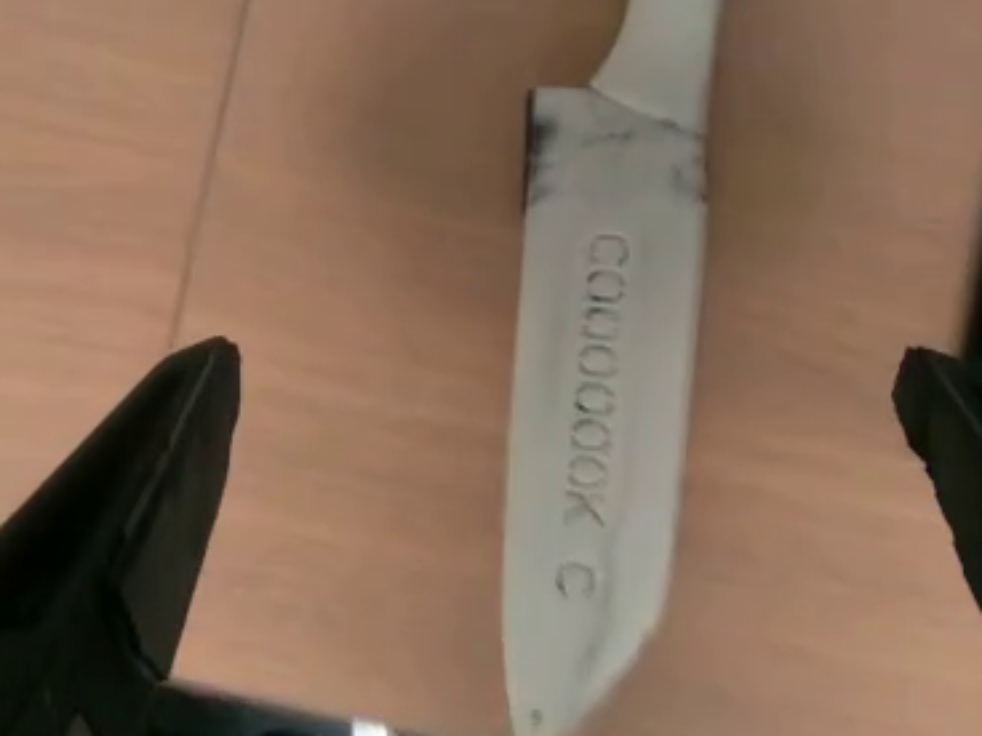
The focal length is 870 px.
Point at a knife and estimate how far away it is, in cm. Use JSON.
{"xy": [612, 249], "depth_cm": 20.5}
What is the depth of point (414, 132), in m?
0.22
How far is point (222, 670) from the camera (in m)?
0.22
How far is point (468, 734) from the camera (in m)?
0.21
